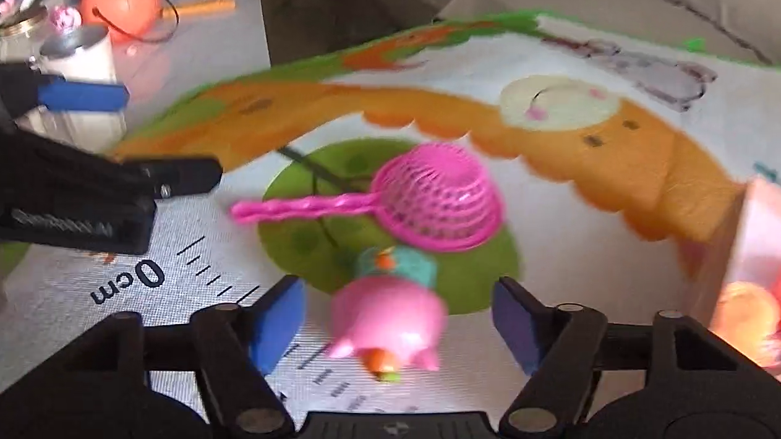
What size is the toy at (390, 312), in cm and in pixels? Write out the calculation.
True span ≈ 5.1 cm
Edge pixels: (331, 303), (445, 322)
Span in the image = √((445 − 331)² + (322 − 303)²) = 116 px
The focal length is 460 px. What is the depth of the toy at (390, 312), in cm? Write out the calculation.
Depth = focal length × true span / span in the image = 460 × 5.1 / 116 = 20.2 cm
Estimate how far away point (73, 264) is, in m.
0.22
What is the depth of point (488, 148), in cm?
33.2
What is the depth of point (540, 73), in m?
0.44
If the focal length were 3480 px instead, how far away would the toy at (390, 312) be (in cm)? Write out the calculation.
Depth = focal length × true span / span in the image = 3480 × 5.1 / 116 = 153.0 cm
